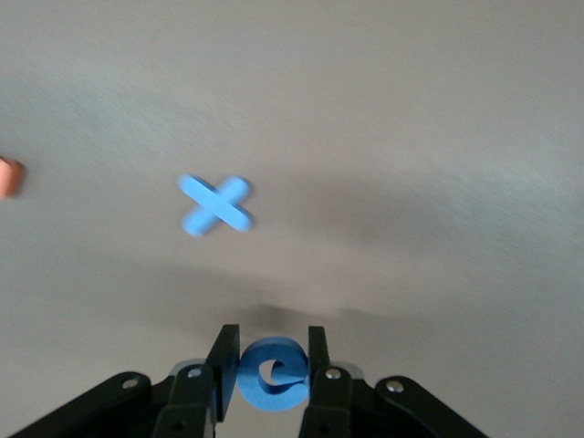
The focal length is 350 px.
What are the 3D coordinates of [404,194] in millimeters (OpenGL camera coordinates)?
(56, 14, -181)

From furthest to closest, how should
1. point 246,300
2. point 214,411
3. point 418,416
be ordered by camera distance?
point 246,300, point 214,411, point 418,416

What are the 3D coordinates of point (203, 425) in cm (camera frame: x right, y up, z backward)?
(-2.3, -5.0, -8.7)

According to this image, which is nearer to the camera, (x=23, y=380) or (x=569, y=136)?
(x=569, y=136)

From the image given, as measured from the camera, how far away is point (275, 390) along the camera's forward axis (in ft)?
0.490

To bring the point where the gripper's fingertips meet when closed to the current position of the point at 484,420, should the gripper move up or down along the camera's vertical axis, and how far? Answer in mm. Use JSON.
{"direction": "down", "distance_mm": 51}

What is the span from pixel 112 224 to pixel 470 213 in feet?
0.614

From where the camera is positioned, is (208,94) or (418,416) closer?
(418,416)

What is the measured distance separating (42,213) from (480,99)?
23.2cm

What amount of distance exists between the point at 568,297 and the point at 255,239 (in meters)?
0.171

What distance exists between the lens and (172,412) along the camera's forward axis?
0.091 m

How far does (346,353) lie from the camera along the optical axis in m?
0.195

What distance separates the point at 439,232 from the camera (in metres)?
0.184

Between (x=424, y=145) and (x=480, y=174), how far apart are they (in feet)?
0.107

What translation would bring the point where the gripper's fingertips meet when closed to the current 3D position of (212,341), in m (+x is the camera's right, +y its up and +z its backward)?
(-0.035, -0.003, -0.031)

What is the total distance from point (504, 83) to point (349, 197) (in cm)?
9.4

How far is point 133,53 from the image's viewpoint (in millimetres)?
172

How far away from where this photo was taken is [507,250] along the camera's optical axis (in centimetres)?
18.5

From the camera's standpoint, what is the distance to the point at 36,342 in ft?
0.645

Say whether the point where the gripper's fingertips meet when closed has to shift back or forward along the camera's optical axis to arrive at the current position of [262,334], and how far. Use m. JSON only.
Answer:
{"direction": "forward", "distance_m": 0.030}

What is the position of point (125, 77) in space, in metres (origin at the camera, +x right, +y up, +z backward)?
(-0.084, 0.072, -0.174)

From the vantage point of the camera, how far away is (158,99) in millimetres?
175

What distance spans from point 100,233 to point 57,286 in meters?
0.040

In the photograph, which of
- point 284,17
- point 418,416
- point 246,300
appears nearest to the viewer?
point 418,416

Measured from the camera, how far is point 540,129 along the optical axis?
0.175 metres

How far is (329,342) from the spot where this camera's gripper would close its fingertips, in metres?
0.042
